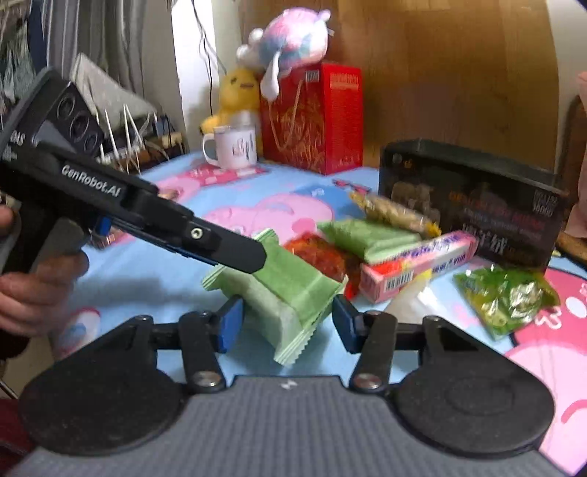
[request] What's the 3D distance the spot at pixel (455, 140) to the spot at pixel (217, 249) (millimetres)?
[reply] about 437 mm
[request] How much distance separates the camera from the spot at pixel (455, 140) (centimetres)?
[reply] about 37.5 cm
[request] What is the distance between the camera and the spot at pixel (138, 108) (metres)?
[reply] about 0.754 m
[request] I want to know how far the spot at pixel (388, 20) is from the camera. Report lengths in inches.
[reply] about 13.7 in
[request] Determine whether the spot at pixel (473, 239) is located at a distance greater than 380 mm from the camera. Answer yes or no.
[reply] no
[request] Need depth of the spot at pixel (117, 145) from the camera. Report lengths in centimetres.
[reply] about 72.7 cm
